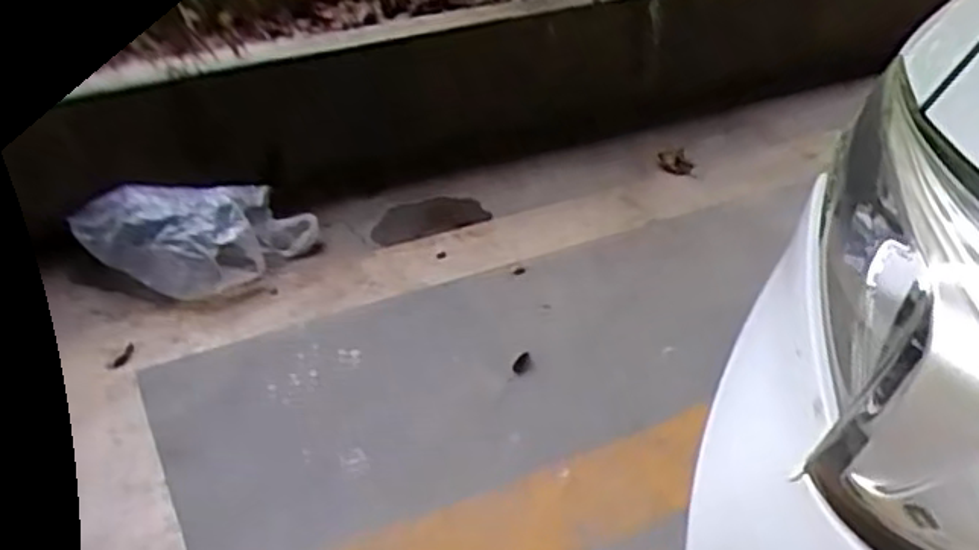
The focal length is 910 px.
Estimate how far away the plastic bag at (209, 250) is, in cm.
126.4
